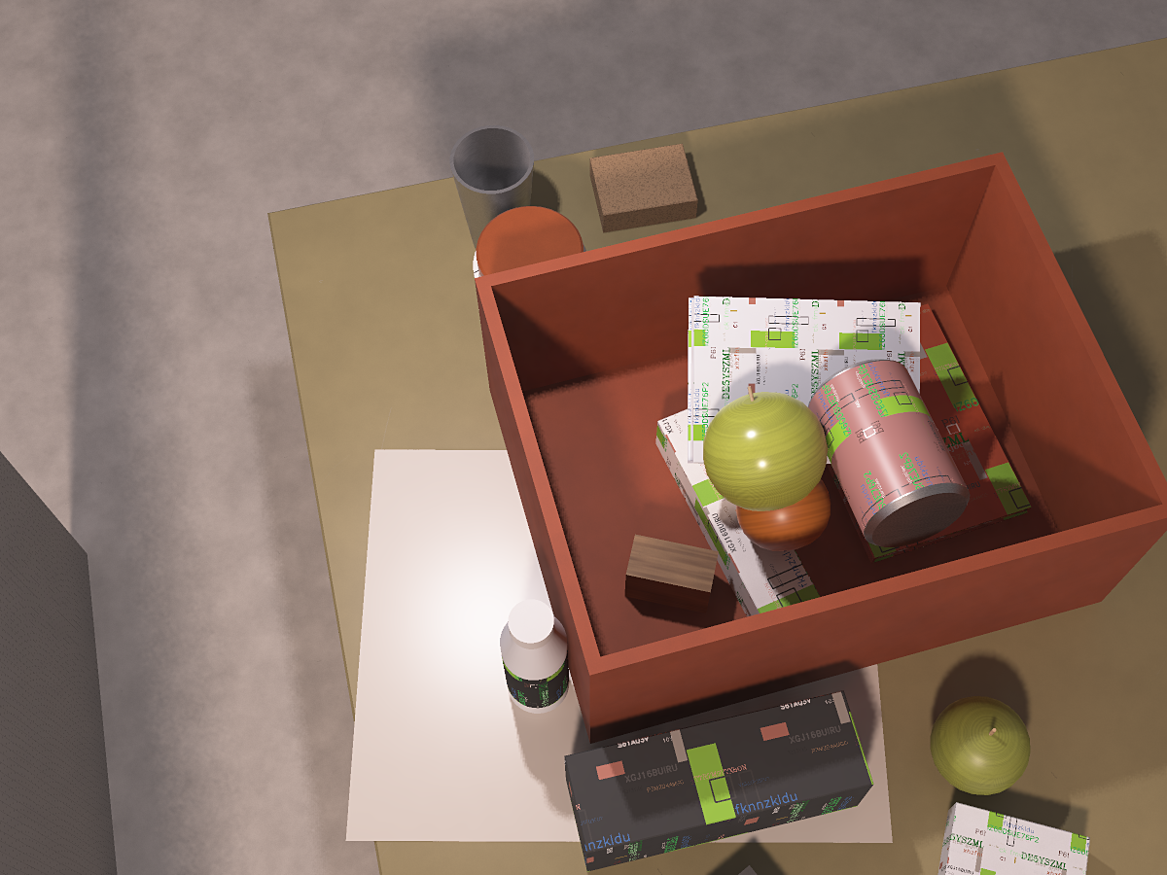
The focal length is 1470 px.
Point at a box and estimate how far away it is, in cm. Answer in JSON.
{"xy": [643, 188], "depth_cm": 124.2}
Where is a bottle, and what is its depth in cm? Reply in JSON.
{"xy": [535, 657], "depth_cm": 97.1}
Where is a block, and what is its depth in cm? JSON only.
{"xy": [670, 574], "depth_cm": 106.6}
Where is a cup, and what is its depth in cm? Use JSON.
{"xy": [491, 170], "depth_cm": 120.8}
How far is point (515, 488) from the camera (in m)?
1.150
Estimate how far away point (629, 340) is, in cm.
115.9
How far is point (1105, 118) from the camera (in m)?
1.305
